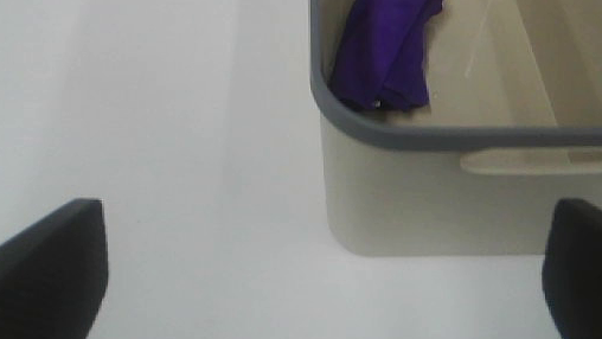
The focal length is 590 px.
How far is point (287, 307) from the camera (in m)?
0.441
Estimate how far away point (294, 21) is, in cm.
61.5
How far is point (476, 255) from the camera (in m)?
0.461
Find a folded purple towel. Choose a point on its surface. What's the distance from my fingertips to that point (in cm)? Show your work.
Where the fingertips would meet: at (328, 242), depth ~ 12.0 cm
Folded purple towel: at (390, 38), depth ~ 54.0 cm
Forward = object depth - fingertip depth = 54.0 - 12.0 = 42.0 cm
Right of the fingertips ~ 5.7 cm
Down from the fingertips ~ -7.7 cm
Straight-line distance = sqrt(forward**2 + right**2 + down**2) = sqrt(42.0**2 + 5.7**2 + (-7.7)**2) = 43.1 cm
